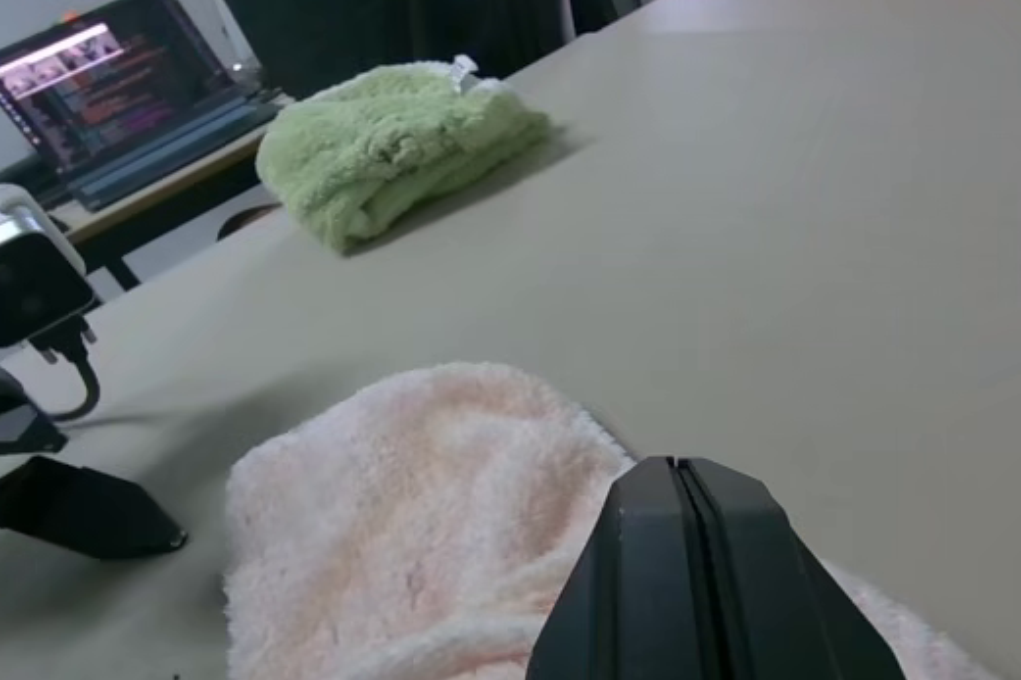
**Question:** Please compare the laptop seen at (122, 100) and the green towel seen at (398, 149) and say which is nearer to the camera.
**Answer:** the green towel

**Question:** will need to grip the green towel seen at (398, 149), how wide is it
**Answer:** 5.4 in

